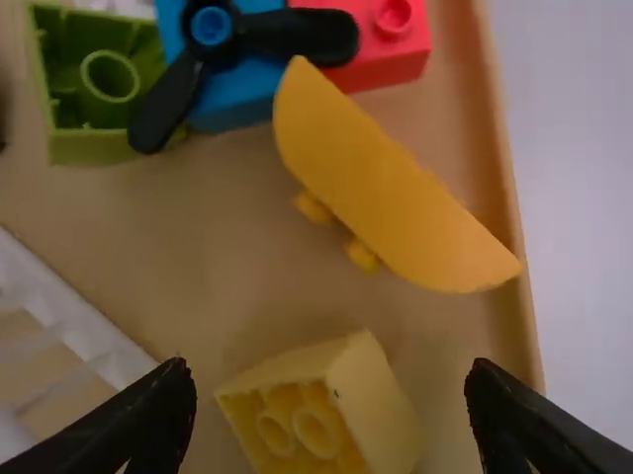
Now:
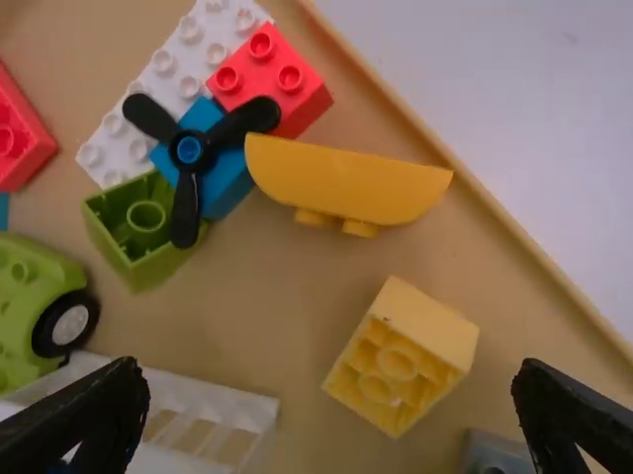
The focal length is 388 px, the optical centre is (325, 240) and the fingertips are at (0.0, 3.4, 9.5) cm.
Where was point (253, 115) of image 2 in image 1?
[320, 30]
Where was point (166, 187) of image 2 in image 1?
[158, 56]
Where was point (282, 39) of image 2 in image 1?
out of view
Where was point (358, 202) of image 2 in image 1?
[382, 231]
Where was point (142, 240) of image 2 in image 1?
[91, 104]
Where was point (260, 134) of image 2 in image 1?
[313, 66]
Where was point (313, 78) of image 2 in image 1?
[420, 35]
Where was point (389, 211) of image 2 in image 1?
[414, 267]
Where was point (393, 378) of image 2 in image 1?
[298, 439]
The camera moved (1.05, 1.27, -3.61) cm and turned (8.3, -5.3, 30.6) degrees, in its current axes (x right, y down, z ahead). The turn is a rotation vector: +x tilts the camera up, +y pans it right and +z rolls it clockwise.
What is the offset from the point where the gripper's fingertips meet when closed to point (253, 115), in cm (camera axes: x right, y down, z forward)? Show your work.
Same point in image 1: (320, 30)
Lens distortion: small
Without the rotation = (320, 30) rotated by (-8.3, 5.3, -30.6) degrees = (269, 117)
Shift in x = 269 − 253 = 16 px
Pixels from centre = 269 − 325 = -56 px
Depth = (focal length × move right − pixels from centre × move ahead) / shift = (388 × 1.05 − (-56) × (-3.61)) / 16 = (407.4 − 202.16) / 16 = 205.24 / 16 = 12.8 cm
Right of the camera = (x − centre x) × depth / focal length = (253 − 325) × 12.8 / 388 = -2.4 cm
Down from the camera = (y − centre y) × depth / focal length = (115 − 240) × 12.8 / 388 = -4.1 cm
Offset = (right, down, depth) − fingertips = (-2.4, -4.1, 12.8) − (0.0, 3.4, 9.5) = (-2.4, -7.5, 3.3) cm
Between the fingers? no
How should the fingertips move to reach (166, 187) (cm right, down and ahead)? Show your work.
Same point in image 1: (158, 56)
Lens distortion: small
Without the rotation = (158, 56) rotated by (-8.3, 5.3, -30.6) degrees = (153, 215)
Shift in y = 215 − 187 = 28 px
Pixels from centre = 215 − 240 = -25 px
Depth = (focal length × move down − pixels from centre × move ahead) / shift = (388 × 1.27 − (-25) × (-3.61)) / 28 = (492.76 − 90.25) / 28 = 402.51 / 28 = 14.4 cm
Right of the camera = (x − centre x) × depth / focal length = (166 − 325) × 14.4 / 388 = -5.9 cm
Down from the camera = (y − centre y) × depth / focal length = (187 − 240) × 14.4 / 388 = -2.0 cm
Offset = (right, down, depth) − fingertips = (-5.9, -2.0, 14.4) − (0.0, 3.4, 9.5) = (-5.9, -5.4, 4.9) cm
Between the fingers? no
